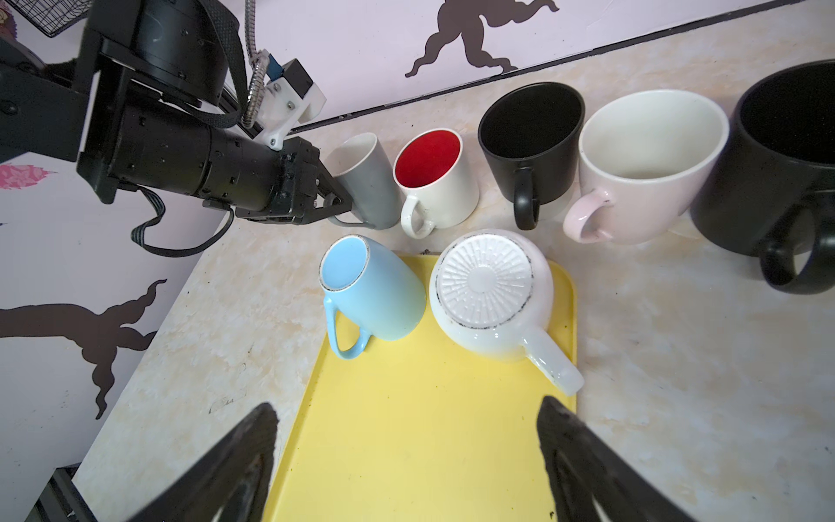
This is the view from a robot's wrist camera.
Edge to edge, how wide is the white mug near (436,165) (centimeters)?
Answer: About 7.6 centimetres across.
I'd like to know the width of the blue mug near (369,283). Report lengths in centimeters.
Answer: 9.0 centimetres
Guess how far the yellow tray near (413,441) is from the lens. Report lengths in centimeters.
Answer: Around 27.2 centimetres.
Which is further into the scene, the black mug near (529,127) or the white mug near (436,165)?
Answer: The white mug, I'd say.
